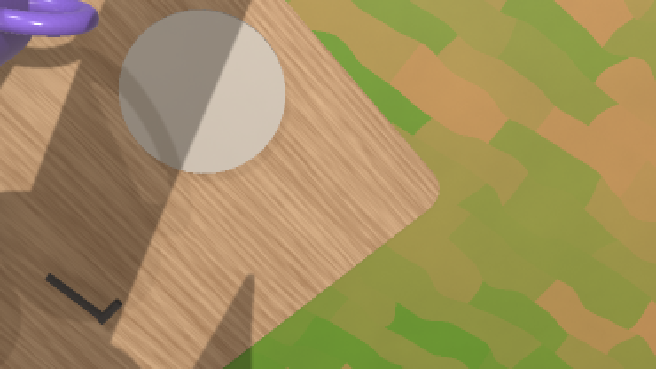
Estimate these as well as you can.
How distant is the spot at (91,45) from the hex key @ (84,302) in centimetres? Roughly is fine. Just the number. 15
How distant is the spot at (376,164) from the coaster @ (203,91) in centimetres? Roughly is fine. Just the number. 11
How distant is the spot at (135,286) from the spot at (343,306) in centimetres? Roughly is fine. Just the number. 13
